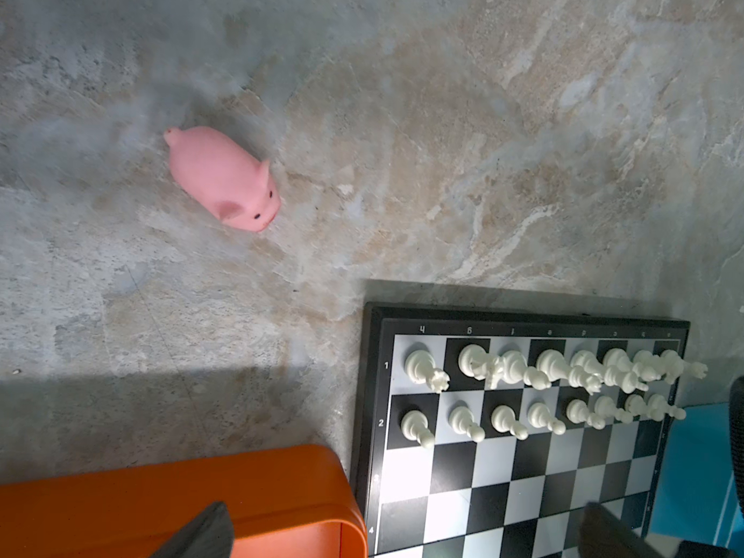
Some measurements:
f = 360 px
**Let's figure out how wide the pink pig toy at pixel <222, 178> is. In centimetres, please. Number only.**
2.8

